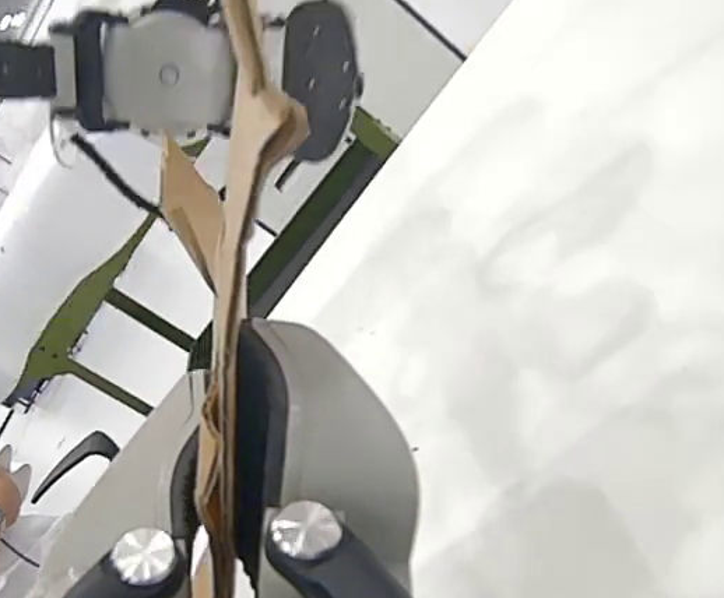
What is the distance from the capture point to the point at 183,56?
0.288m

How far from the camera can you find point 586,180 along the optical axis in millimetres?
384

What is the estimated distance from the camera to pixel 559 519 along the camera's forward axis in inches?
10.73

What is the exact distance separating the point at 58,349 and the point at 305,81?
0.953 metres

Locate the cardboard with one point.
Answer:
(246, 123)

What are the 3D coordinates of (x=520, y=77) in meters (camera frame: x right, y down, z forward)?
(0.113, -0.162, 0.518)

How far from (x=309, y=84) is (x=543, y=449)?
18.5cm

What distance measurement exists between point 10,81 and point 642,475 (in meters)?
0.281

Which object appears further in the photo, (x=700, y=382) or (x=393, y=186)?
(x=393, y=186)

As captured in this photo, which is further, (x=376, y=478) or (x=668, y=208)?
(x=668, y=208)

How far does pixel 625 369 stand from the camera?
11.41 inches

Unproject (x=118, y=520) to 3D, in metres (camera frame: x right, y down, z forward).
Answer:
(-0.034, 0.031, 0.088)

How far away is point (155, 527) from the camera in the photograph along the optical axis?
0.087 meters

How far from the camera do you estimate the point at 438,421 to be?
0.374 meters

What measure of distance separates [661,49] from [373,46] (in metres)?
1.159

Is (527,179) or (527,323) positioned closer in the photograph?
(527,323)

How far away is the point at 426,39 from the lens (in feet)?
4.798

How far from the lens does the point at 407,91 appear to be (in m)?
1.484
